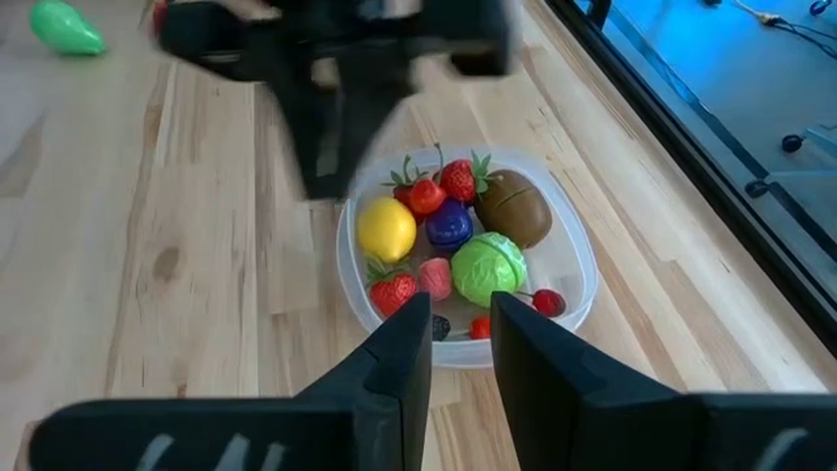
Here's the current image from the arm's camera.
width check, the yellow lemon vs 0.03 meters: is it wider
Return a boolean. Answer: true
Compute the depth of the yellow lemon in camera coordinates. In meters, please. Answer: around 0.31 meters
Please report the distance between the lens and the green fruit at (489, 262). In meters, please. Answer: around 0.29 meters
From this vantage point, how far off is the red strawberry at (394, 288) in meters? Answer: around 0.29 meters
